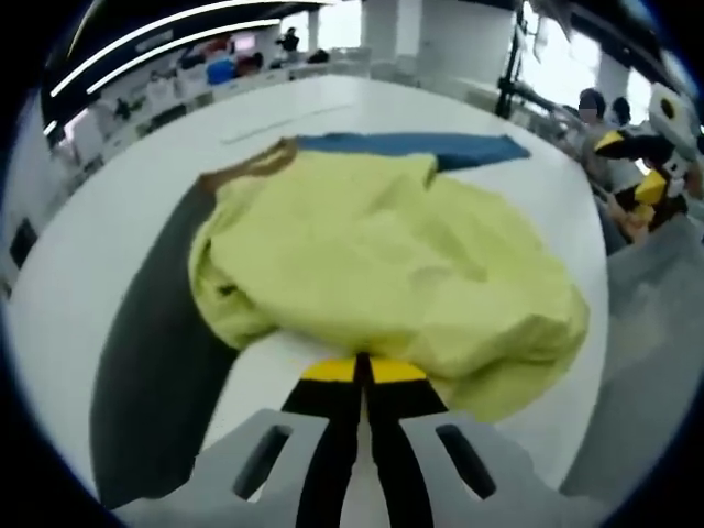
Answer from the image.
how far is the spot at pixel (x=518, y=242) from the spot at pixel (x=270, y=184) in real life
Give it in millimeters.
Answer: ~247 mm
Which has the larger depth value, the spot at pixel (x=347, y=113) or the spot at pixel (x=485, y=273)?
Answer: The spot at pixel (x=347, y=113)
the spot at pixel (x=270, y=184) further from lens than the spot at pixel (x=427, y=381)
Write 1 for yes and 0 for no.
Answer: 1
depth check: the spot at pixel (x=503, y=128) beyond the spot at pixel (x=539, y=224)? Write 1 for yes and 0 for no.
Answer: 1
